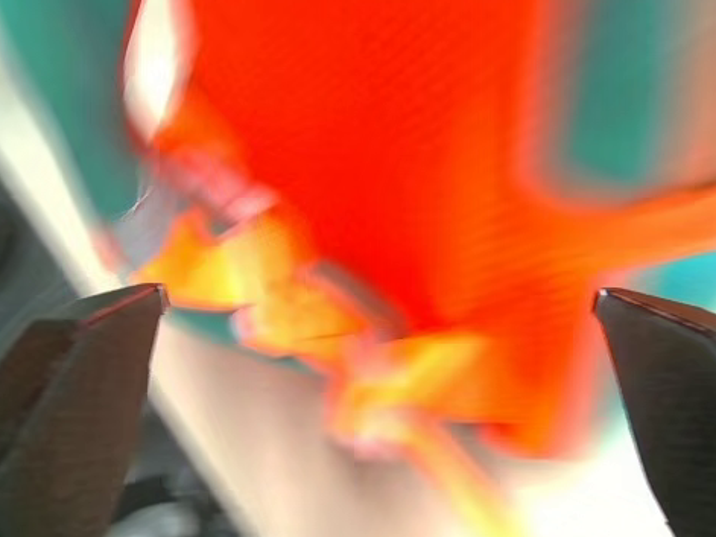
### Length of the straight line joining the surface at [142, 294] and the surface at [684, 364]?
Roughly 0.08 meters in a straight line.

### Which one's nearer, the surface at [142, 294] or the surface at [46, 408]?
Going with the surface at [46, 408].

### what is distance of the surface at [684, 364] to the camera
Around 0.08 meters.

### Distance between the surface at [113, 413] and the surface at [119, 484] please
Looks like 0.01 meters.

